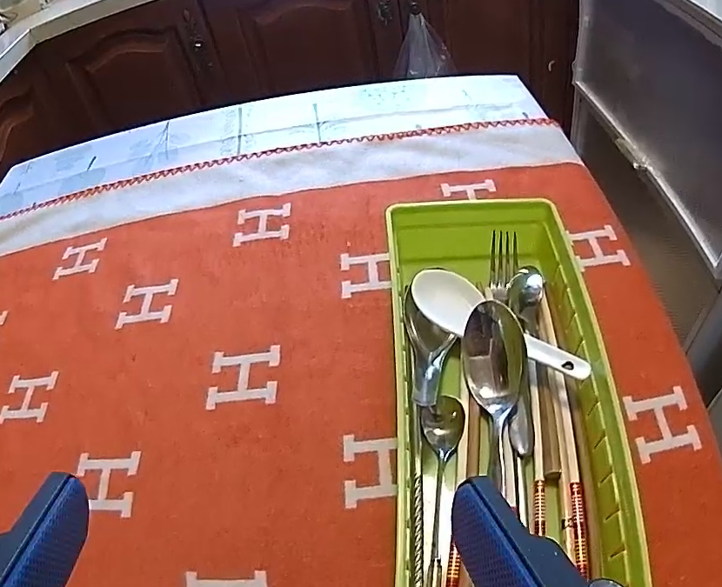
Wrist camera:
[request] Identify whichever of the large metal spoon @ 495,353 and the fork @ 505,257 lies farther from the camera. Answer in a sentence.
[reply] The fork is the farther one.
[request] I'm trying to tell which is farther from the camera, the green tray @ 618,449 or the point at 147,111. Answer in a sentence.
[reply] It's the point at 147,111.
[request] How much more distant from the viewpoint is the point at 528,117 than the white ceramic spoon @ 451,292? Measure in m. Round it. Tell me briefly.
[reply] by 0.19 m
